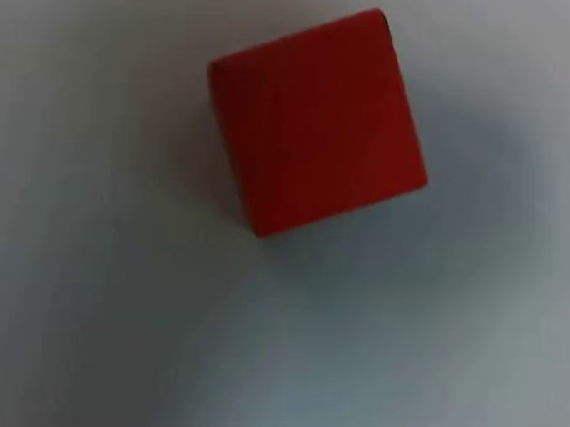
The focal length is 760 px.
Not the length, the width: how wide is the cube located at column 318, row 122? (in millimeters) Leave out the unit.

51

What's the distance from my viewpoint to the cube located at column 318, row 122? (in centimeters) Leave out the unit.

20.7

